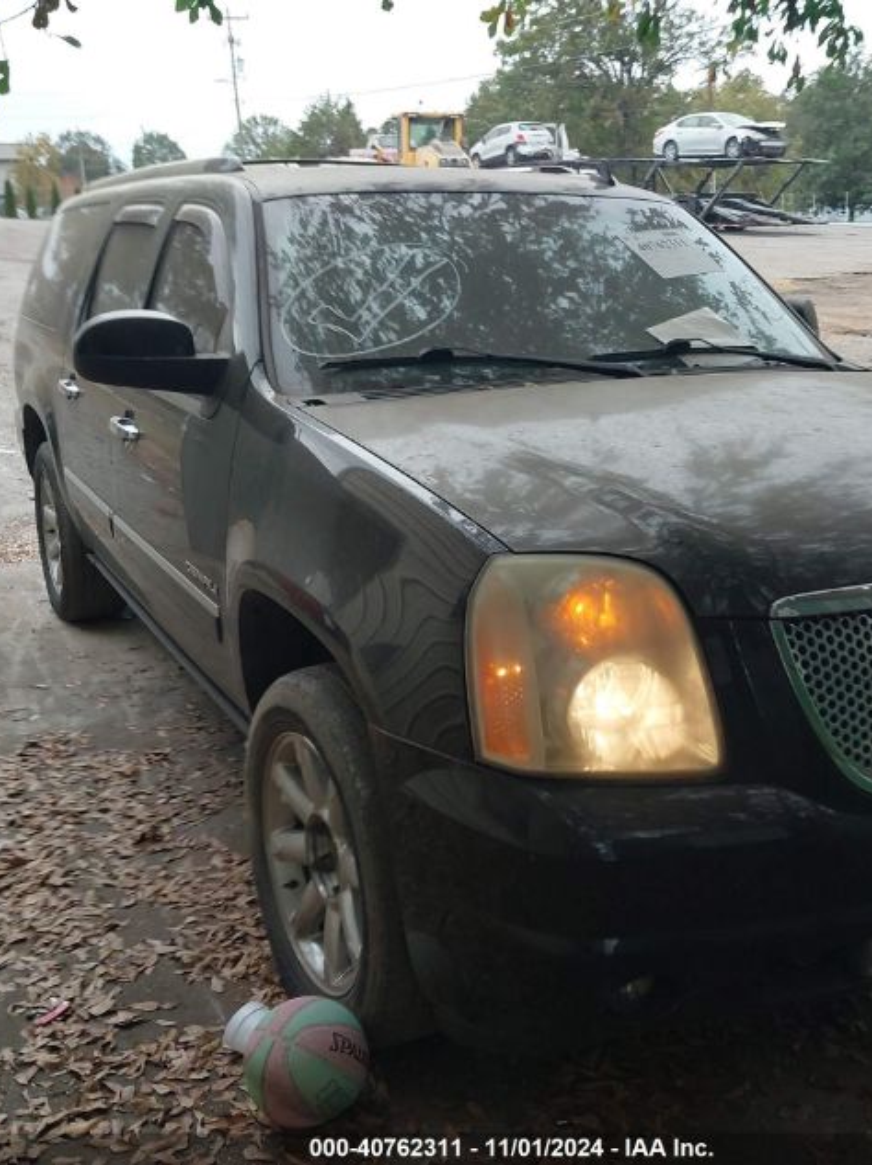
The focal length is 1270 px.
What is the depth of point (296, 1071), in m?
2.408
